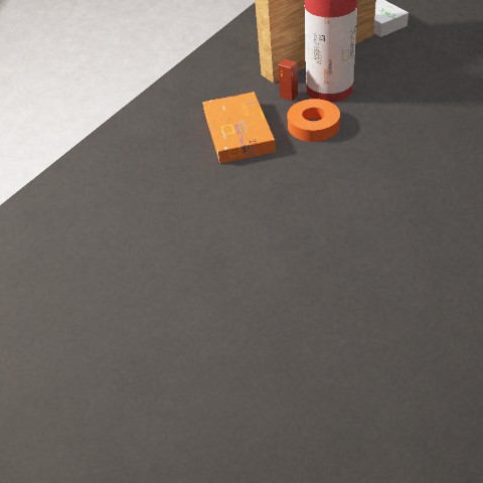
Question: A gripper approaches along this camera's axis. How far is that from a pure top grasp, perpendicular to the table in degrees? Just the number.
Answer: 43

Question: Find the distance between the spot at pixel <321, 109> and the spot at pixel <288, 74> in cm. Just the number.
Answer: 7.2

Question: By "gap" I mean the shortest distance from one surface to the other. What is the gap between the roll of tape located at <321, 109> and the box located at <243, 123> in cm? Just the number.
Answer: 2.9

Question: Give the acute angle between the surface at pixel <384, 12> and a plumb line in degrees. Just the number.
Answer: 90

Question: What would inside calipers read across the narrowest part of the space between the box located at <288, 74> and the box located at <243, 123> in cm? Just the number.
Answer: 3.8

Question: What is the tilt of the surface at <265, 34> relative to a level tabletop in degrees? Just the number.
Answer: 90

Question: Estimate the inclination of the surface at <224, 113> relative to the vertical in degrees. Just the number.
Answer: 90

